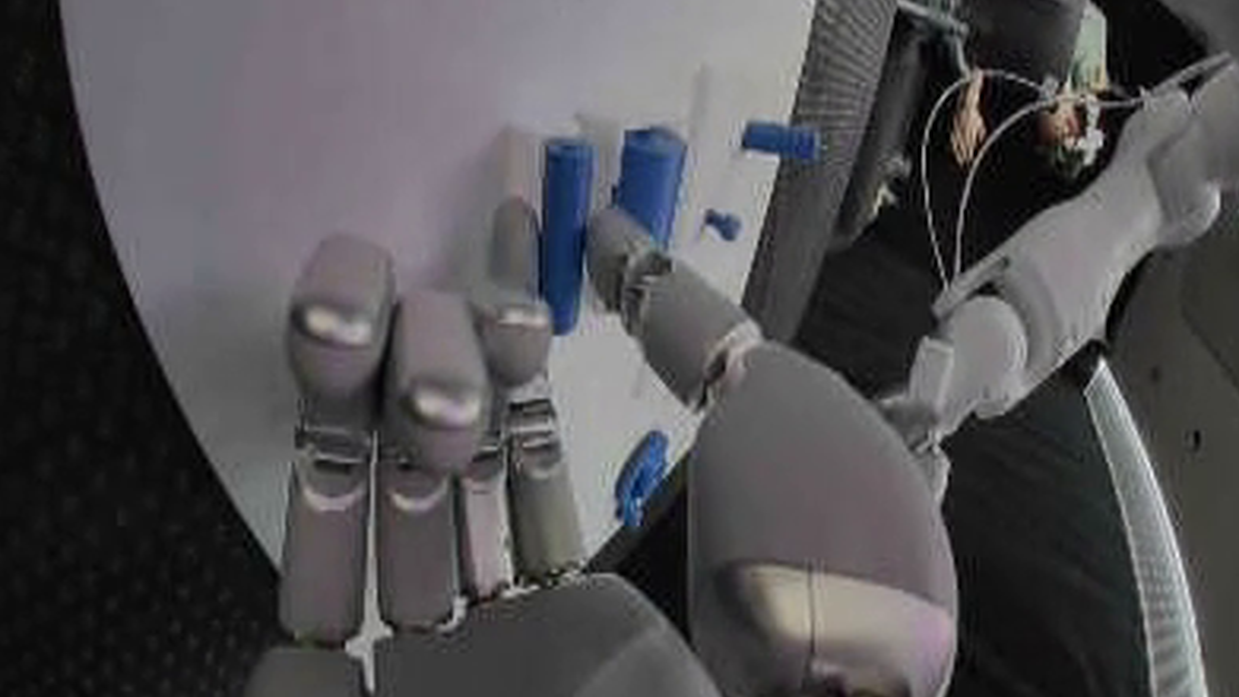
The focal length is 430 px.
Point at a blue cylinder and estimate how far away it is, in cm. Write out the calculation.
Location: (648, 185)
Edge pixels: (620, 180), (680, 189)
Size in the image = sqrt((680 - 620)^2 + (189 - 180)^2) = 61 px
Actual size: about 2.4 cm
Depth = focal length * actual size / size in the image = 430 * 2.4 / 61 = 16.9 cm
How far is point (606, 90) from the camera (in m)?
0.160
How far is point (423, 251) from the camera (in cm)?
13.1
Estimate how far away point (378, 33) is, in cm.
9.3
